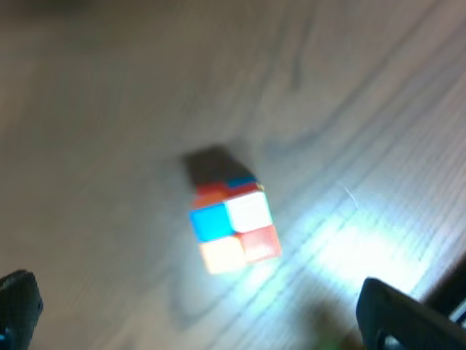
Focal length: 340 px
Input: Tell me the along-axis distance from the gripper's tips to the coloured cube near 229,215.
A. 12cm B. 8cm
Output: A. 12cm
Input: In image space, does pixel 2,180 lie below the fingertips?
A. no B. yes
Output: A. no
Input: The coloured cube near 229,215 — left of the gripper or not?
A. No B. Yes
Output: A. No
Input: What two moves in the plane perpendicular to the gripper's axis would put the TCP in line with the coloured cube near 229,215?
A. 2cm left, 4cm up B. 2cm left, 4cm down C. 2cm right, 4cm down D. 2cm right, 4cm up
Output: C. 2cm right, 4cm down
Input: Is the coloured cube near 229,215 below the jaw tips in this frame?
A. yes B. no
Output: B. no
